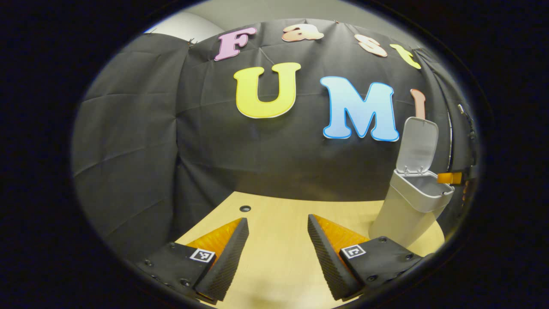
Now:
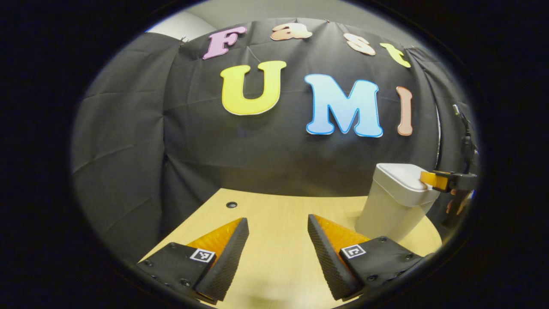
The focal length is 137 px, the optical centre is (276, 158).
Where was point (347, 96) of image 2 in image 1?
[363, 99]
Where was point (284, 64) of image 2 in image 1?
[298, 66]
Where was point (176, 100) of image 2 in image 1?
[188, 102]
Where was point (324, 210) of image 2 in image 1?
[339, 215]
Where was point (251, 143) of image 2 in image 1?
[267, 147]
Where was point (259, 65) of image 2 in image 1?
[273, 67]
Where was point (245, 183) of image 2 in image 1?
[260, 187]
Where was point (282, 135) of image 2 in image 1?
[298, 139]
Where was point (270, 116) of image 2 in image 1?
[286, 119]
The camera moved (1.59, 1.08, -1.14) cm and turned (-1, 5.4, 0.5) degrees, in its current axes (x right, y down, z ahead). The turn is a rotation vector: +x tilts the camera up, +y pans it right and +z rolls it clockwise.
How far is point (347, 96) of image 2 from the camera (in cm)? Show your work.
Same point in image 1: (363, 99)
Lens distortion: too large to triangulate
Depth ~ 55.4 cm
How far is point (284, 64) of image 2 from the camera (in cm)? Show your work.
Same point in image 1: (298, 66)
Lens distortion: too large to triangulate
Depth ~ 54.8 cm
